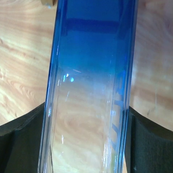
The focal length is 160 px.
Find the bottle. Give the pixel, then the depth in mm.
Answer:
(91, 90), 118 mm

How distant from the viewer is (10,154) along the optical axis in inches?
2.89

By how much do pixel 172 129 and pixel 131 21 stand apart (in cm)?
14.3

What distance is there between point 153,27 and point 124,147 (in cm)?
14.8

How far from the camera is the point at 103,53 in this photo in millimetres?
116

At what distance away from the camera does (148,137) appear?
0.071 metres

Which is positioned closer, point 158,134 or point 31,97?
point 158,134

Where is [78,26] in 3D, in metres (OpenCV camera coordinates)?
(-0.006, -0.045, 0.115)

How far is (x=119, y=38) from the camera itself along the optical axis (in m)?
0.115

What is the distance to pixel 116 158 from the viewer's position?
0.117 m

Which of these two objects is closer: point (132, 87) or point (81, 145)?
point (81, 145)

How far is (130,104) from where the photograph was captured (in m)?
0.216

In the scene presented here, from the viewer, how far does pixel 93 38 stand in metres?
0.115

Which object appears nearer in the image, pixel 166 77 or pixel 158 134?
pixel 158 134

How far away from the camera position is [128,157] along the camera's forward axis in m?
0.107

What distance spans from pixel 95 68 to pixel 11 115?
0.384 m

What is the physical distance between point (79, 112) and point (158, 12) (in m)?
0.156

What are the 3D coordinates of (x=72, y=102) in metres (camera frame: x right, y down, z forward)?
(-0.010, 0.012, 0.119)
